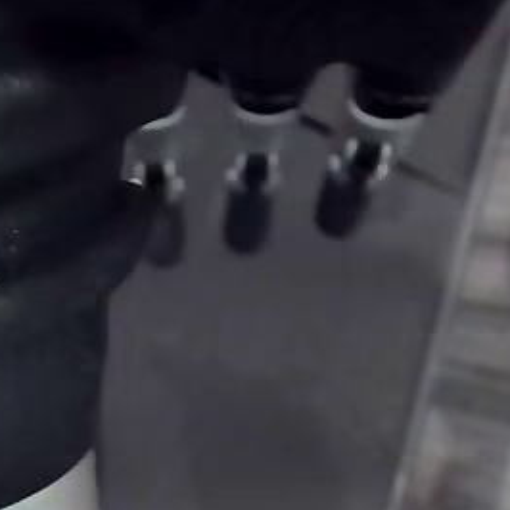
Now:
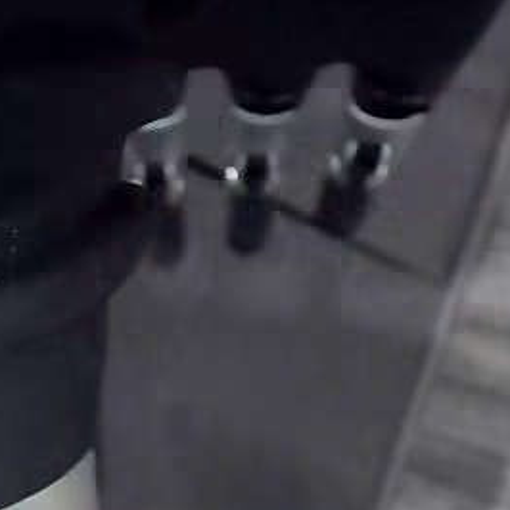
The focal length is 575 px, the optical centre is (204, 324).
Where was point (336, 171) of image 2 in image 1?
on the gripper
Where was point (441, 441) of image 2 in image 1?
[459, 367]
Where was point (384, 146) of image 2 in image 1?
on the gripper
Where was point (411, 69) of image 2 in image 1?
on the gripper
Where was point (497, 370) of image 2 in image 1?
out of view
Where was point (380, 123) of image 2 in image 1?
on the gripper
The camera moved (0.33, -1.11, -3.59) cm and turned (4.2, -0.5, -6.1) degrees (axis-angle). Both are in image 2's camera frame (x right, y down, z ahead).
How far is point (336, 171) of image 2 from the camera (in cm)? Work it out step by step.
Match in image 1: it moves with the camera, so can't triangulate
Depth by eye ≈ 17.3 cm
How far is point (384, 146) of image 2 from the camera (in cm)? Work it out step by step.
Match in image 1: it moves with the camera, so can't triangulate
Depth by eye ≈ 14.6 cm
